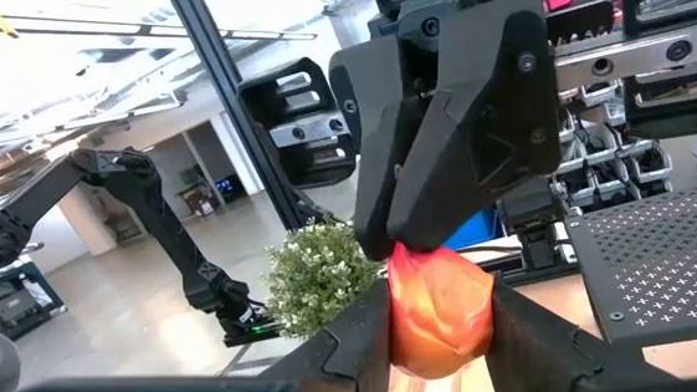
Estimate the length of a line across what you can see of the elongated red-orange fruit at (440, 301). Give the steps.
True size ≈ 3.1 cm
Edges: (440, 248), (440, 377)
Apparent size = 377 - 248 = 129 px
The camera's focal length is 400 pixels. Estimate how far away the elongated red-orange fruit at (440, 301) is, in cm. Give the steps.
Depth = focal length * true size / apparent size = 400 * 3.1 / 129 = 9.6 cm
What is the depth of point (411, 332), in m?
0.09
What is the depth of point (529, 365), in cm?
7.2
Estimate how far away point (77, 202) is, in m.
5.02
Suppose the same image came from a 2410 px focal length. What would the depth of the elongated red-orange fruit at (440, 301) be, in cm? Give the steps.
Depth = focal length * true size / apparent size = 2410 * 3.1 / 129 = 57.9 cm
